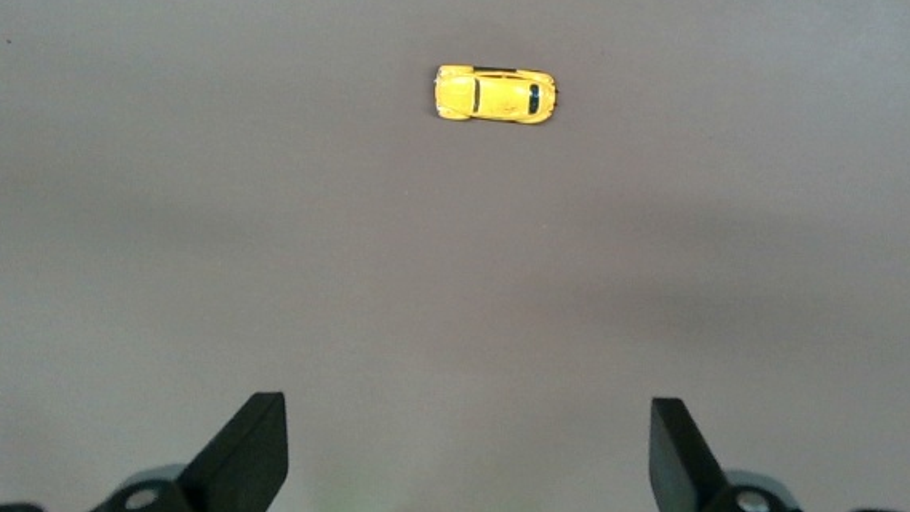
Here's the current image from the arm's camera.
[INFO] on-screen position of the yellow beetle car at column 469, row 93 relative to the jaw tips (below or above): above
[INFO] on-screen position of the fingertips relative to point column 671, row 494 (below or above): above
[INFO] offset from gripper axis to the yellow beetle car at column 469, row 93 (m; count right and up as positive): [-0.024, 0.095]
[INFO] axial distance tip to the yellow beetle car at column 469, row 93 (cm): 38.1
